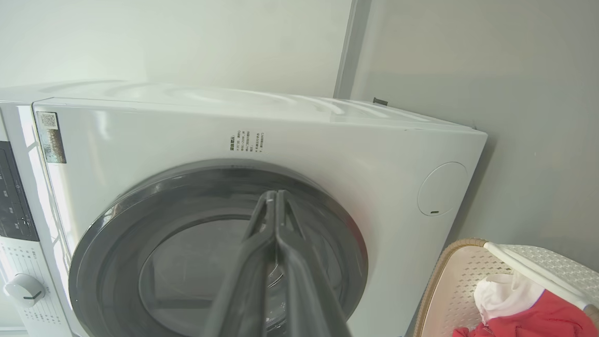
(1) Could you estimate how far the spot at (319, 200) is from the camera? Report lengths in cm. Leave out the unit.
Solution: 41.3
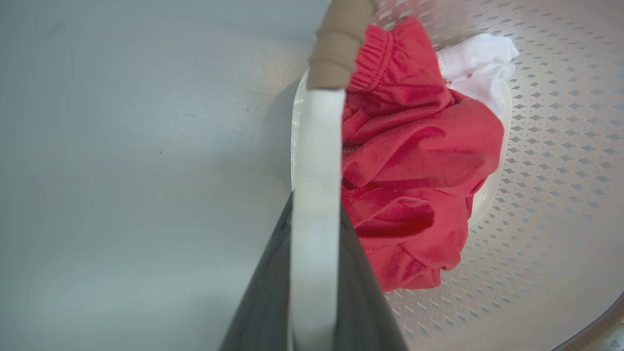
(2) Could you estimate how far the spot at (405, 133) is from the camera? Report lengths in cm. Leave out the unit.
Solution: 12.7
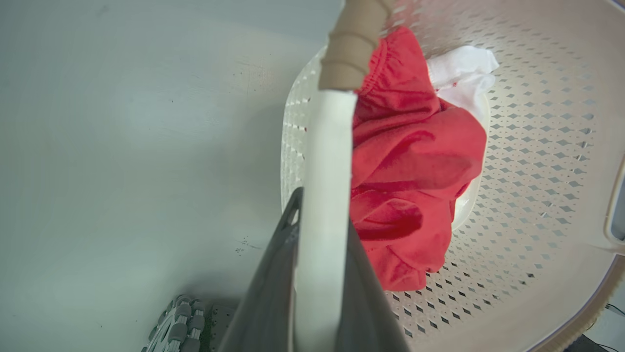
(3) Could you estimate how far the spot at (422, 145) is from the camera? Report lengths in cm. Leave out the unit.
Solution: 12.5
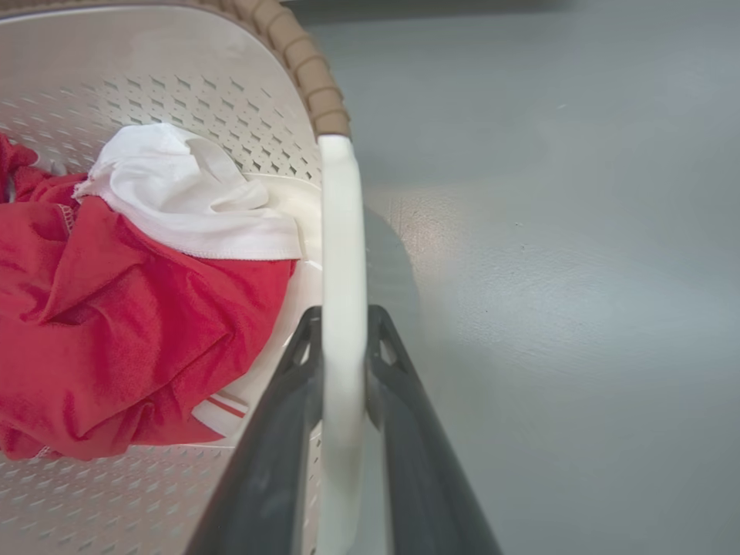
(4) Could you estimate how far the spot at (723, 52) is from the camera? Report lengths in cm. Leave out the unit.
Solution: 22.2
